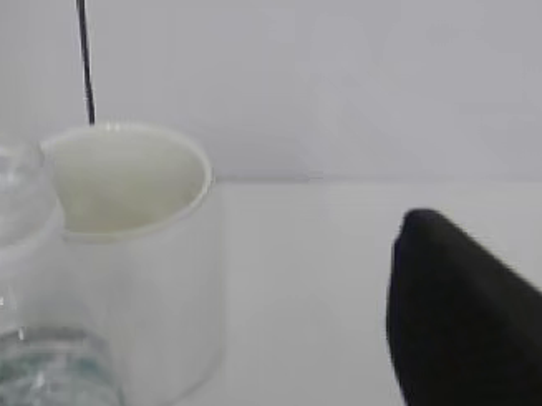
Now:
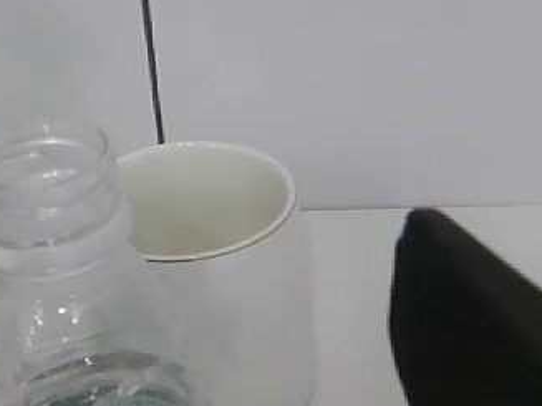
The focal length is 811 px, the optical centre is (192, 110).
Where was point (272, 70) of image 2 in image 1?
[197, 55]
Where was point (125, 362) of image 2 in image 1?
[54, 337]
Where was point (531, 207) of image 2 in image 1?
[426, 186]
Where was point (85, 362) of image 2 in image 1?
[19, 337]
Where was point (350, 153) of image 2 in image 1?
[267, 133]
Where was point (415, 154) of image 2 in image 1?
[325, 136]
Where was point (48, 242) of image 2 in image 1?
out of view
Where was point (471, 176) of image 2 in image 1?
[375, 157]
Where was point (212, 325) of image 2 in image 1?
[133, 297]
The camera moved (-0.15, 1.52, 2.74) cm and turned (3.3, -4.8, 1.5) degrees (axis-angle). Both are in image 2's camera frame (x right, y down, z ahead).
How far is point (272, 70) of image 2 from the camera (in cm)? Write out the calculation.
Same point in image 1: (197, 55)
Lens distortion: small
Without the rotation = (197, 55) rotated by (-3.3, 4.8, -1.5) degrees = (264, 101)
Shift in y = 101 - 70 = 31 px
Pixels from centre = 101 - 110 = -9 px
Depth = (focal length * move down - pixels from centre * move ahead) / shift = (811 * 1.52 - (-9) * 2.74) / 31 = (1232.72 - (-24.66)) / 31 = 1257.38 / 31 = 40.6 cm
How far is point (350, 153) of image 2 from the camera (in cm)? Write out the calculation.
Same point in image 1: (267, 133)
Lens distortion: small
Without the rotation = (267, 133) rotated by (-3.3, 4.8, -1.5) degrees = (338, 178)
Shift in y = 178 - 153 = 25 px
Pixels from centre = 178 - 110 = 68 px
Depth = (focal length * move down - pixels from centre * move ahead) / shift = (811 * 1.52 - 68 * 2.74) / 25 = (1232.72 - 186.32) / 25 = 1046.4 / 25 = 41.9 cm
